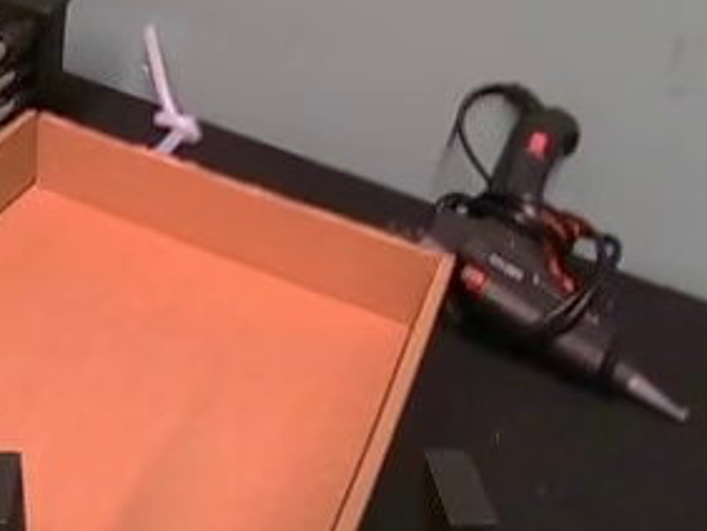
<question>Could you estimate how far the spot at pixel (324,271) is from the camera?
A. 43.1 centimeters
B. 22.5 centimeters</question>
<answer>A</answer>
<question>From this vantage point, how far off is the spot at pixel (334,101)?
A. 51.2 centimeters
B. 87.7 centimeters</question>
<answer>A</answer>
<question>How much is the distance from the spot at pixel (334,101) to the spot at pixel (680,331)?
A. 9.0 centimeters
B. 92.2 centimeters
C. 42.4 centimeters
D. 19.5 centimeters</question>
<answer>D</answer>
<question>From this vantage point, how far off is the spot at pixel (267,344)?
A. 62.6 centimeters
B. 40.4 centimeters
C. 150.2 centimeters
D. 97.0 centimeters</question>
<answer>B</answer>
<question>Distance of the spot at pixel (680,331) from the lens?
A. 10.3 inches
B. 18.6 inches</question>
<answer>B</answer>
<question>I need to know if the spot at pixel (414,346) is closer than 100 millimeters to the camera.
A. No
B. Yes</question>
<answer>A</answer>
